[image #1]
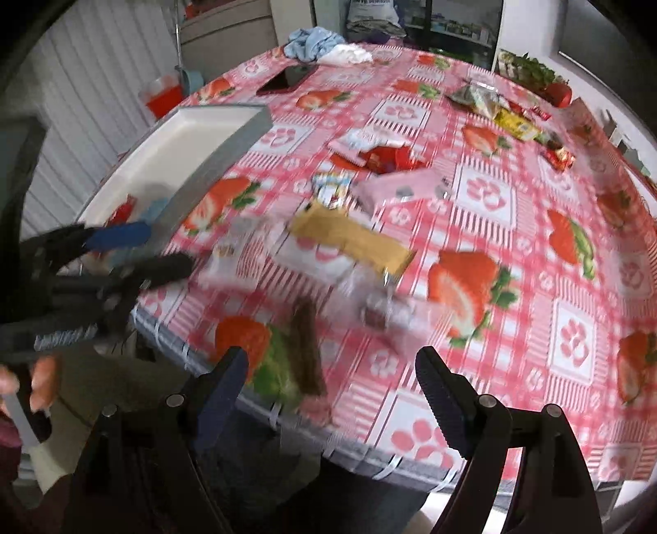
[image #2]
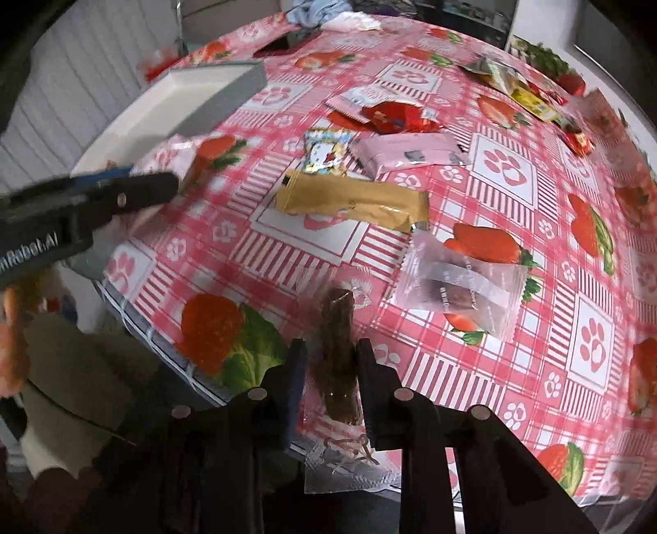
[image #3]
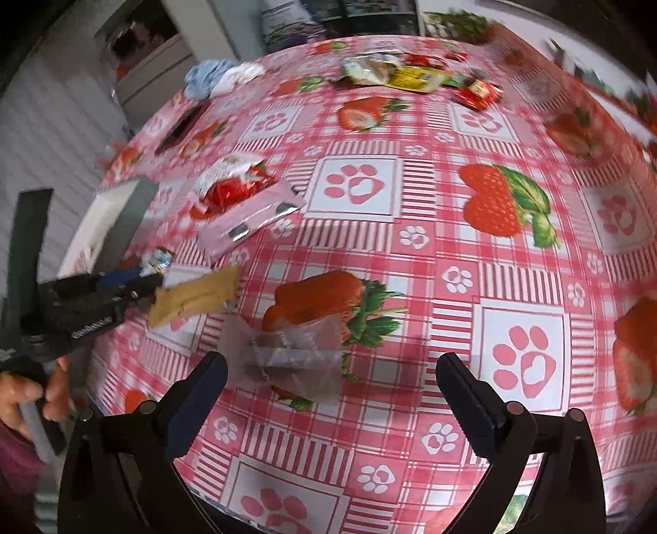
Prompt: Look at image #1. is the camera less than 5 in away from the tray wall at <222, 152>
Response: no

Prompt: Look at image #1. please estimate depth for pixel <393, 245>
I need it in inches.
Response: About 7.2 in from the camera.

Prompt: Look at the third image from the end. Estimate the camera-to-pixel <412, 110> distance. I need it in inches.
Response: It's about 11.5 in away.

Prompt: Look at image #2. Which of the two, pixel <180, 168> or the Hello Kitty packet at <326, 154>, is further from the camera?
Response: Looks like the Hello Kitty packet at <326, 154>.

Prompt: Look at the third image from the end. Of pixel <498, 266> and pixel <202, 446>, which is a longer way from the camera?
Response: Pixel <498, 266> is the farther one.

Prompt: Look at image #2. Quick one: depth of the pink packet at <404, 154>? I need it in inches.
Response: Roughly 6.4 in from the viewpoint.

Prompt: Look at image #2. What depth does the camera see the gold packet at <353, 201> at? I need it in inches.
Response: Depth: 5.7 in.

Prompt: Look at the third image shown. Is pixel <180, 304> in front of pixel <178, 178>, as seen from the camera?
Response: yes

